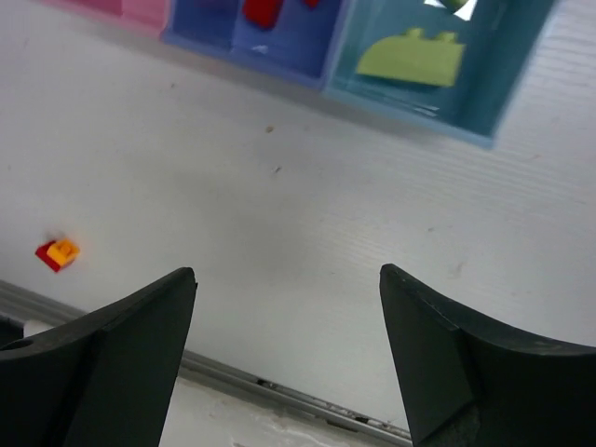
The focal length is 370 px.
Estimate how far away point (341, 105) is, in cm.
22.3
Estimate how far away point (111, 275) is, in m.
0.310
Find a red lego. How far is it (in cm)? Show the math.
Position in the image: (262, 13)
Endpoints: (244, 14), (277, 14)
Span in pixels = 277 − 244 = 33 px
True span ≈ 1.8 cm
Distance = focal length × true span ÷ span in pixels = 370 × 1.8 ÷ 33 = 20.2 cm
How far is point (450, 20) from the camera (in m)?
0.192
